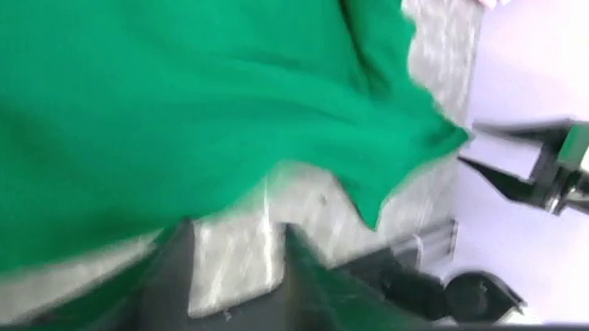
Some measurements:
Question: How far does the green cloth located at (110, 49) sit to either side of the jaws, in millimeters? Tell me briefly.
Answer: Approximately 73mm left.

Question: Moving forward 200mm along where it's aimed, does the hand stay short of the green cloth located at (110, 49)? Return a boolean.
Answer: False

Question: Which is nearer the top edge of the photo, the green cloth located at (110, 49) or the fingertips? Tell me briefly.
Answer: The green cloth located at (110, 49) is closer to the top edge than the fingertips.

